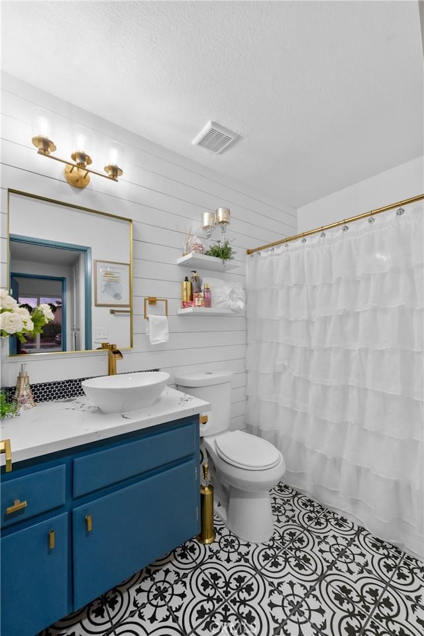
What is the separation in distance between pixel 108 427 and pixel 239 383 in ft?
4.77

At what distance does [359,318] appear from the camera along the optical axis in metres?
1.71

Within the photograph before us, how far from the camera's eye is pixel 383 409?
1611mm

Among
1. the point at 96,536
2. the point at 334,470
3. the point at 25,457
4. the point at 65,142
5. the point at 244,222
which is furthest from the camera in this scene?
the point at 244,222

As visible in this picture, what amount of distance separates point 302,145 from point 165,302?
147cm

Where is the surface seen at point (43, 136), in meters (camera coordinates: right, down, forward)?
(-0.83, -0.90, 1.38)

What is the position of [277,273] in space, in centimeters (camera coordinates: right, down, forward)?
(52, -36, 222)

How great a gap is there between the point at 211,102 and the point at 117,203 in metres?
0.80

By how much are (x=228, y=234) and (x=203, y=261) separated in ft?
1.69

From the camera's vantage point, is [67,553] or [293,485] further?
[293,485]

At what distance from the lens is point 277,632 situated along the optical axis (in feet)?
3.73

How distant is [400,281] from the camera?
60.5 inches

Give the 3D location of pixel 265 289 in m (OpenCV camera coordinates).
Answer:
(0.45, -0.23, 2.32)

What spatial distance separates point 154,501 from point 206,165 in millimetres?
2242

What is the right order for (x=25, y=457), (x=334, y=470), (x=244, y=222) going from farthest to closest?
1. (x=244, y=222)
2. (x=334, y=470)
3. (x=25, y=457)

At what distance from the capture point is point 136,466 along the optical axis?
123cm

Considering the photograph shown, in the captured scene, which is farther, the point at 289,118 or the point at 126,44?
the point at 289,118

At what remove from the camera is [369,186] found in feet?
7.61

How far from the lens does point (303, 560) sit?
1471 mm

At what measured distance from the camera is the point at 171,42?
1.27m

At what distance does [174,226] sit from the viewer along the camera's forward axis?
6.64ft

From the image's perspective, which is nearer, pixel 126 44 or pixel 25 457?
pixel 25 457

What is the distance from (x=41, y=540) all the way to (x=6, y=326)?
807mm
